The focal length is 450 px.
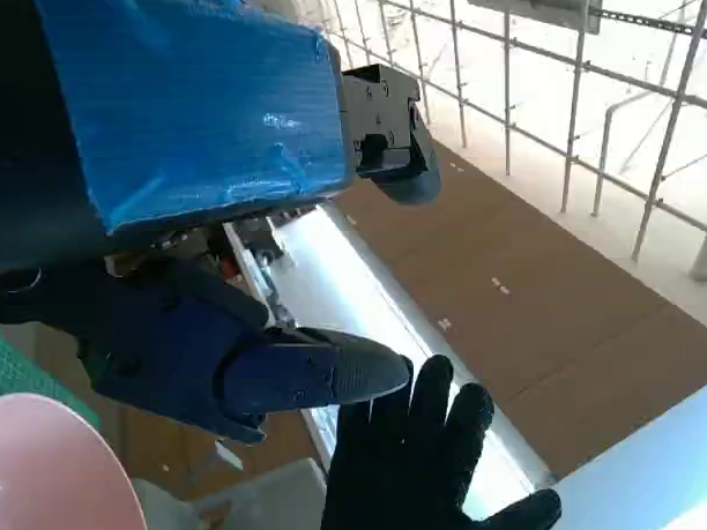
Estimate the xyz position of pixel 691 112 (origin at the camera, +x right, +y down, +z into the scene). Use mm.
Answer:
(1719, -775, 2296)

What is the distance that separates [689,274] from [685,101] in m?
0.863

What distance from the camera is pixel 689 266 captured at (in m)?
2.340

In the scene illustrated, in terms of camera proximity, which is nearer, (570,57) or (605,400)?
(605,400)

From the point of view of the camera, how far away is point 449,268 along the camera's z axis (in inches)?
95.41

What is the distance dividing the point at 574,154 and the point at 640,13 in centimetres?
84.1

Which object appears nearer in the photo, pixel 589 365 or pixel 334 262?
pixel 589 365

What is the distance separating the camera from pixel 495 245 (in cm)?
246.7

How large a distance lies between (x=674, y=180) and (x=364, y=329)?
189.4 cm

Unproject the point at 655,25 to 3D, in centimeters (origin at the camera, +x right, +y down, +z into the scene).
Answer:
(148.5, -117.5, 222.5)

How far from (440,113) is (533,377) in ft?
8.500

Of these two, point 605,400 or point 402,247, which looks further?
point 402,247

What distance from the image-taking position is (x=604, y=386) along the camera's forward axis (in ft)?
5.910

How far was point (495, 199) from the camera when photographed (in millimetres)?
2727

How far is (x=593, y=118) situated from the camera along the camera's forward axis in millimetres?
2731

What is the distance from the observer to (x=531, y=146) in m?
3.156

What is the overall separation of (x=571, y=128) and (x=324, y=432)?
2.369m

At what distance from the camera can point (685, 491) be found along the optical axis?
785 mm

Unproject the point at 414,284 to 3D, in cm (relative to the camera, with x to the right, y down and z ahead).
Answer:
(32.2, 10.5, 240.9)

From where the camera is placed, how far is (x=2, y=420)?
0.296 m

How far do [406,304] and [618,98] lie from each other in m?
1.693
